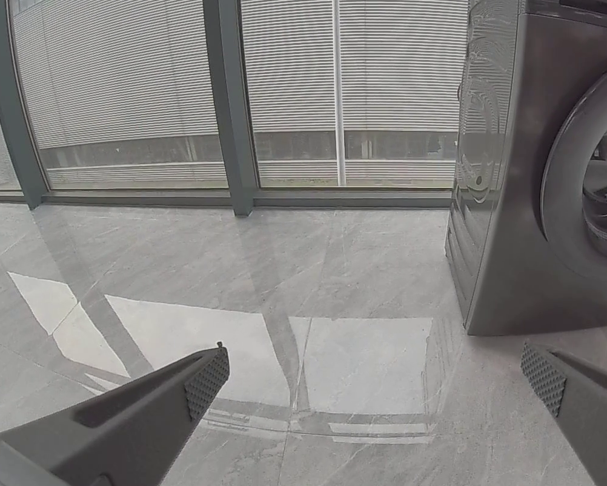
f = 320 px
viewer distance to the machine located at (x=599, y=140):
35 centimetres
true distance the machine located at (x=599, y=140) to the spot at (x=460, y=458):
63 centimetres
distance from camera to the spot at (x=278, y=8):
98 centimetres
